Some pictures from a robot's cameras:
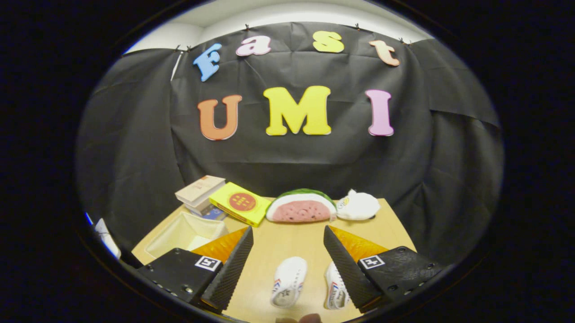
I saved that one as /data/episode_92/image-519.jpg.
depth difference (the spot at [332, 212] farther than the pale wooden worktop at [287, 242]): 10.2 cm
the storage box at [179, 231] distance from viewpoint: 34.2 cm
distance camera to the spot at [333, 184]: 81.9 cm
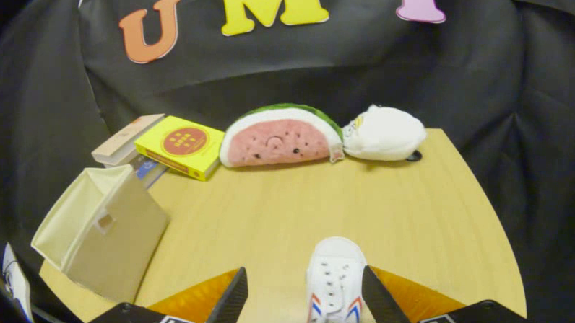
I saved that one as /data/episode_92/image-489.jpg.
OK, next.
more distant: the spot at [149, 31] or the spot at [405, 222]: The spot at [149, 31]
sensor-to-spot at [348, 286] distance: 22.8 cm
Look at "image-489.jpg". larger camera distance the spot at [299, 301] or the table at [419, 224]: The table at [419, 224]
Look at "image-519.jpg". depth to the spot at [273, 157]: 81.2 cm
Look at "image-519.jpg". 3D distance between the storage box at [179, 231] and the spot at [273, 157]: 64.4 cm
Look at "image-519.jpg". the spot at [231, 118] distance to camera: 78.1 cm
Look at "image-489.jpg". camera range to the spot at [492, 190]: 68.4 cm
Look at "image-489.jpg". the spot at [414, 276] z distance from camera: 24.8 cm
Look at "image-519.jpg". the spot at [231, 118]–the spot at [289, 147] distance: 41.9 cm
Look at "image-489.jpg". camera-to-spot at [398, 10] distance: 50.1 cm
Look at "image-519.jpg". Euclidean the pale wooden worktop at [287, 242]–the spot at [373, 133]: 74.0 cm
